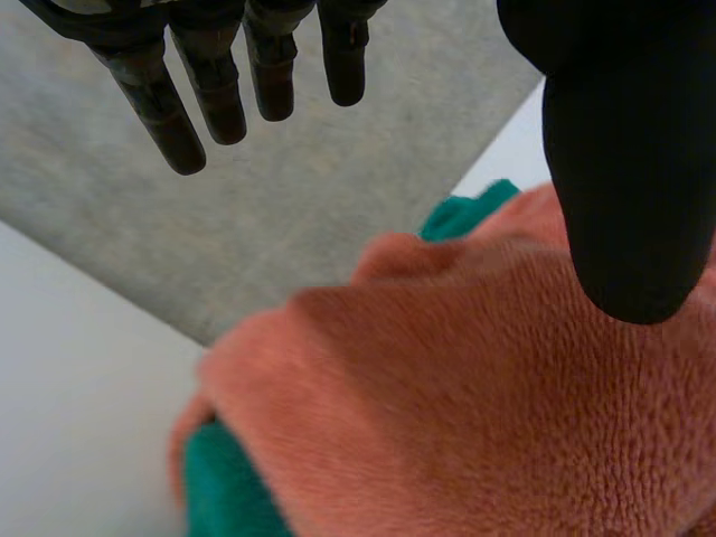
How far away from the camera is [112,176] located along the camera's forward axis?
0.457m

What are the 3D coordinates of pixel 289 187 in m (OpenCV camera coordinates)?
(-0.080, -0.097, 0.500)

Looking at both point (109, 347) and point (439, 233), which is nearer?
point (439, 233)

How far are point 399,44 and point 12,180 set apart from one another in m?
0.430

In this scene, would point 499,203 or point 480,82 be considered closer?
point 499,203

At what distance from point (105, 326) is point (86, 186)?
14.7cm

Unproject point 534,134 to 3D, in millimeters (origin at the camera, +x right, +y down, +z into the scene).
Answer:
(184, -145, 460)

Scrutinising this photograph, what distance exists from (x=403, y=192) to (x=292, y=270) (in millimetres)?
162

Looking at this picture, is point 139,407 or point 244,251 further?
point 244,251

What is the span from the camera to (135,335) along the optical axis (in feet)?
1.523

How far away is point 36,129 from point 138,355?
24.7cm

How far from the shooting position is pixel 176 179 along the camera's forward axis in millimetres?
472

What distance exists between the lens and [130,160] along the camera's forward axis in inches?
18.00

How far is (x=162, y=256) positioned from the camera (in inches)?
19.21

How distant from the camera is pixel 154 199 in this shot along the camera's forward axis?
1.549ft

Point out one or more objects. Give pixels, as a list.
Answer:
- orange towel [481,392]
- teal cloth [225,492]

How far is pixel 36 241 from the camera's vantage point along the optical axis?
1.497 ft

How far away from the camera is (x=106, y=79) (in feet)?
1.427
